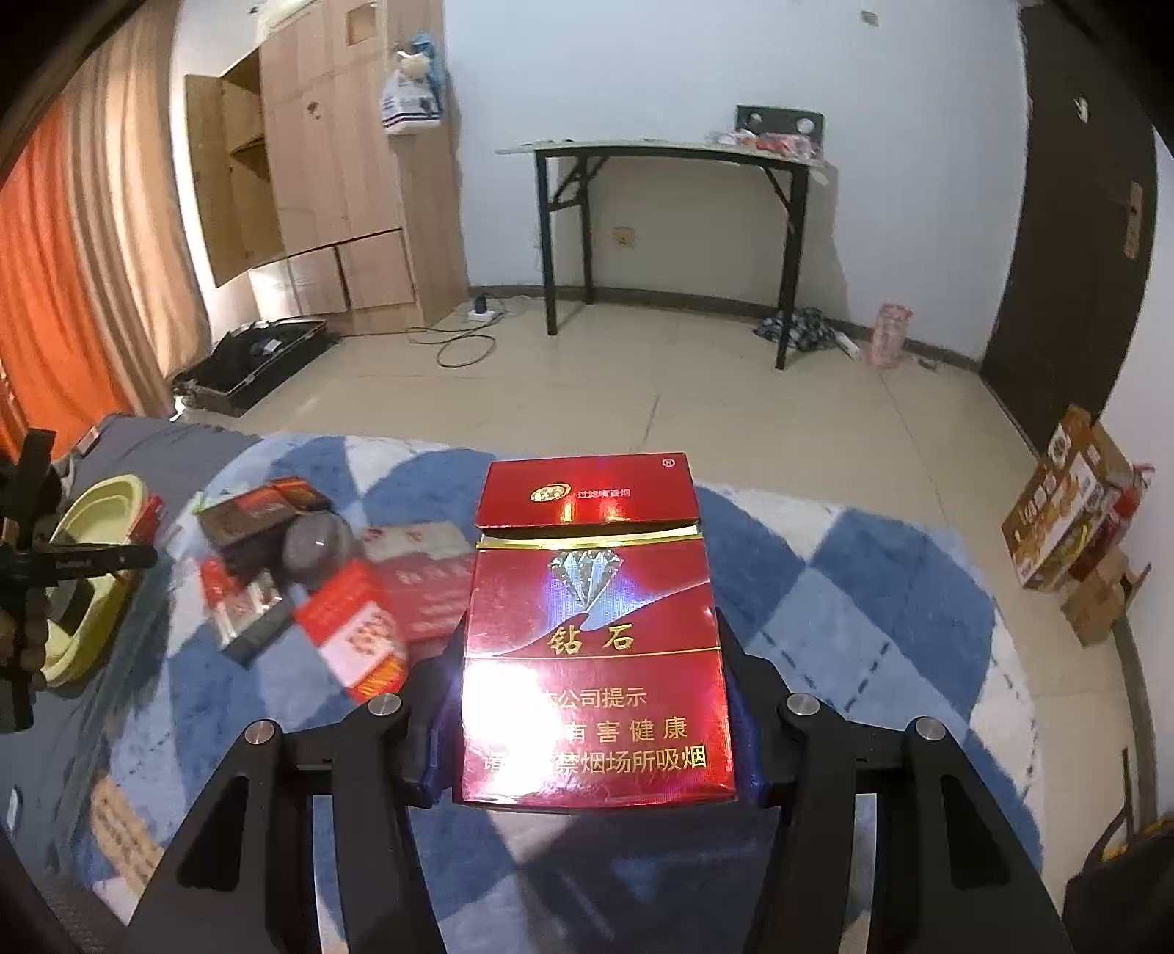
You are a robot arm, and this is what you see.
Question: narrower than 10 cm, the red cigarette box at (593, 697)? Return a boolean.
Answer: true

